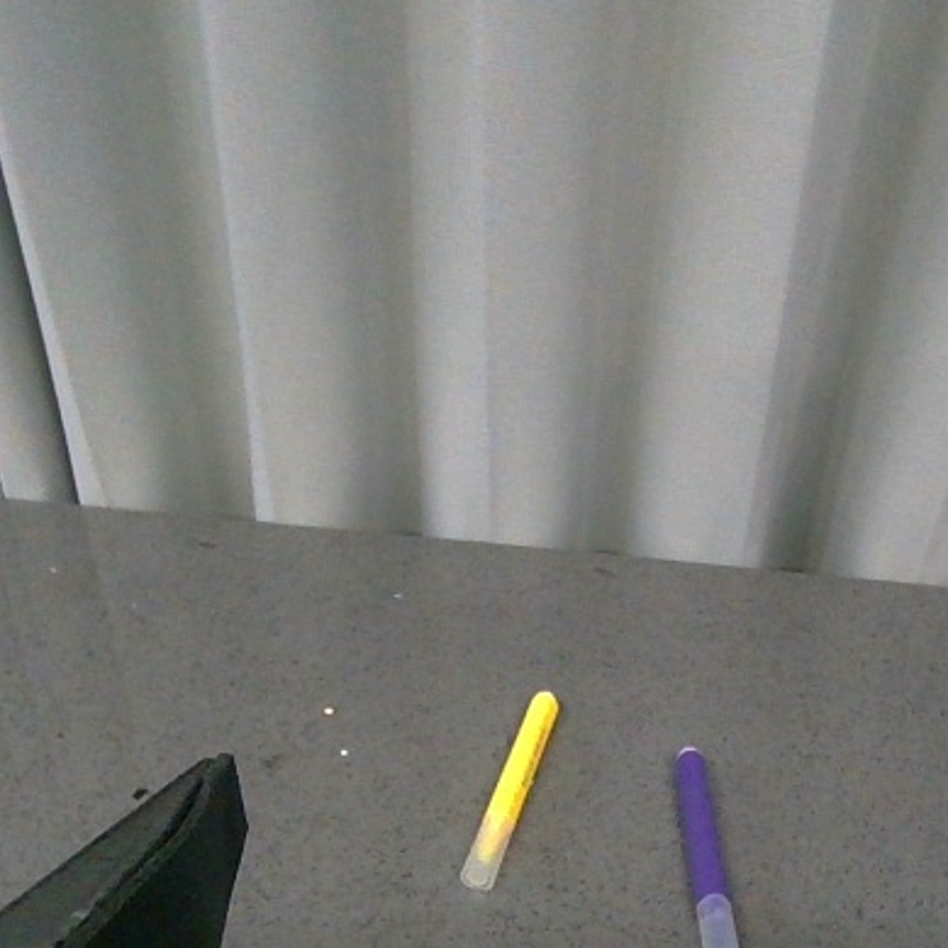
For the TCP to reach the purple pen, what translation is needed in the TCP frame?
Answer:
Right 68mm, down 255mm and forward 268mm.
